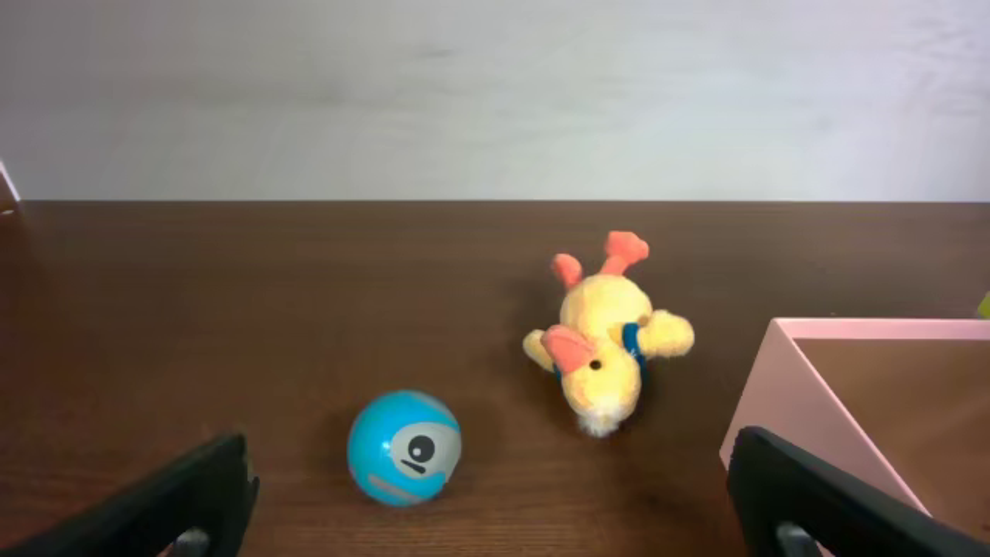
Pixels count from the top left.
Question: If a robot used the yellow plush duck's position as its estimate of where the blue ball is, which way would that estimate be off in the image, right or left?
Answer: right

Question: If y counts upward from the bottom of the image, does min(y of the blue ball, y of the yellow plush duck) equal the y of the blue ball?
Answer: yes

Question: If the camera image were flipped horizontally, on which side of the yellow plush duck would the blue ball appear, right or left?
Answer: right

